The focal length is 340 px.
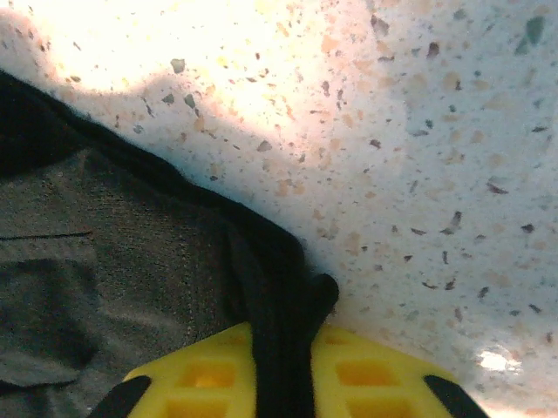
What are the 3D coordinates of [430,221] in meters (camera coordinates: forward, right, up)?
(0.071, 0.031, -0.002)

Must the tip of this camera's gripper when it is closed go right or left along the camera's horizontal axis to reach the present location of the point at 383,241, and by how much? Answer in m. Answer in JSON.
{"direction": "right", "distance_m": 0.022}

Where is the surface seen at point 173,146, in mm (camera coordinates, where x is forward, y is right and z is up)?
(91, -28, 18)

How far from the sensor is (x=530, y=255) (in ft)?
0.213

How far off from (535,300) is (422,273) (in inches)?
0.84

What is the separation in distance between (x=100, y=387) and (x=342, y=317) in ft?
0.352

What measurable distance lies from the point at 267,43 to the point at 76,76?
62mm

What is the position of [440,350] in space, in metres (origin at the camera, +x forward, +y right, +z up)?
(0.079, 0.037, -0.032)

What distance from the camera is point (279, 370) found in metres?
0.076

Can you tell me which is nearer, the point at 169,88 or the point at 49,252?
the point at 169,88

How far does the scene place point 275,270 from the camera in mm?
90

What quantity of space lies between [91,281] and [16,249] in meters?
0.030

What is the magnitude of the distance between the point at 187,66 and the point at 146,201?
0.041m

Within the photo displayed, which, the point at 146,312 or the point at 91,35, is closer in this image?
the point at 91,35

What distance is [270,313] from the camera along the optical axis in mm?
84

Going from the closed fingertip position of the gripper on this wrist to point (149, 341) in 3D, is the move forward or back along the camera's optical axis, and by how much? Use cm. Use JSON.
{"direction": "forward", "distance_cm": 2.4}

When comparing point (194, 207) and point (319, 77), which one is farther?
point (194, 207)

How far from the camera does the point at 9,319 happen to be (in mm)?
139

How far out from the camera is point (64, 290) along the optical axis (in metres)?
0.128

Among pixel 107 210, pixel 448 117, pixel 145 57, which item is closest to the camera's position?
pixel 448 117

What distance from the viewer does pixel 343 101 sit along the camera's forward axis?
0.229ft

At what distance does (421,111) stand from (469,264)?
0.033 metres

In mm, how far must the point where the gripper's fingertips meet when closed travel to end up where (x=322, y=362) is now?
25

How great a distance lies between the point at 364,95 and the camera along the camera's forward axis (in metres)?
0.068

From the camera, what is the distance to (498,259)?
0.068 meters

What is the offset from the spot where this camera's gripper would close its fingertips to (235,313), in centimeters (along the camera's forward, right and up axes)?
(0.7, -1.4, 0.5)

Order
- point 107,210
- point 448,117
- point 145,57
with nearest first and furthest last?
1. point 448,117
2. point 145,57
3. point 107,210
